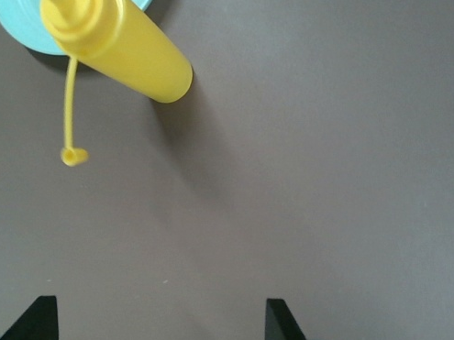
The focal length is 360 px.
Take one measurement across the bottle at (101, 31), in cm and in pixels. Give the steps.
True size: about 4.5 cm
Edge pixels: (74, 58), (133, 2)
Size in pixels = sqrt((133 - 74)^2 + (58 - 2)^2) = 81 px
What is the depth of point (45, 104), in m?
0.36
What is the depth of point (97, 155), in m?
0.34
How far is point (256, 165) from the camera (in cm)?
29.9
